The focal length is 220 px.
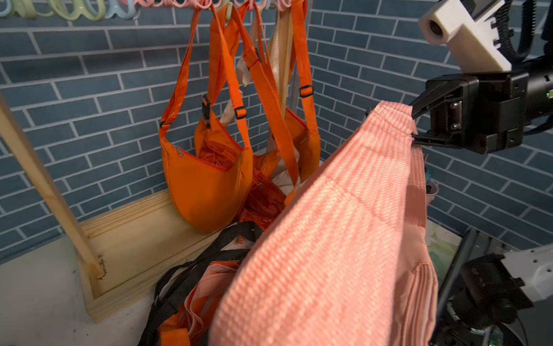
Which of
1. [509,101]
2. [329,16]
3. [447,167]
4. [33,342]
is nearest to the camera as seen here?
[509,101]

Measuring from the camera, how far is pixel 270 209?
520 millimetres

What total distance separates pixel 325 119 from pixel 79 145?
821 mm

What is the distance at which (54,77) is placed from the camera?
0.441 meters

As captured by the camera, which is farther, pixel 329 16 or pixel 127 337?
pixel 329 16

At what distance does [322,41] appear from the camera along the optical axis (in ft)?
2.789

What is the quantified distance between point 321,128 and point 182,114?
0.571 metres

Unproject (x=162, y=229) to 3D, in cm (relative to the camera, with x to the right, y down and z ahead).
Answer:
(-29.6, 13.8, 56.0)

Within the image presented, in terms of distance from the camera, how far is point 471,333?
18.54 inches

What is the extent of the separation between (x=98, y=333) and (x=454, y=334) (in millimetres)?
687

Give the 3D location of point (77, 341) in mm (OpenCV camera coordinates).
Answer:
(-357, 283, 370)

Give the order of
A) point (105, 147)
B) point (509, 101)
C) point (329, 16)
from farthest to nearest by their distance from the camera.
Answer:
1. point (329, 16)
2. point (105, 147)
3. point (509, 101)

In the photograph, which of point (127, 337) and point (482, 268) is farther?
point (482, 268)

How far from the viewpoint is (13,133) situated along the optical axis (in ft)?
0.939

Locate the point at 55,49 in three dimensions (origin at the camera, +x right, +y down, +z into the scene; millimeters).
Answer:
(-441, -231, 426)

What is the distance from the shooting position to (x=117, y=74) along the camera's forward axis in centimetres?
51.6

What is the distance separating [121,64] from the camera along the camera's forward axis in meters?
0.513

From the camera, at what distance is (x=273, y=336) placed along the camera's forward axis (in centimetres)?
6.9

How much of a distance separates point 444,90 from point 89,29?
2.064ft

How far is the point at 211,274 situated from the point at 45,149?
0.464 meters

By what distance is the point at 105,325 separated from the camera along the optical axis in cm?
39.5

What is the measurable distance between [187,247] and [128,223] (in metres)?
0.182

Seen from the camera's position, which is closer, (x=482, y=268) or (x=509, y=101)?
(x=509, y=101)
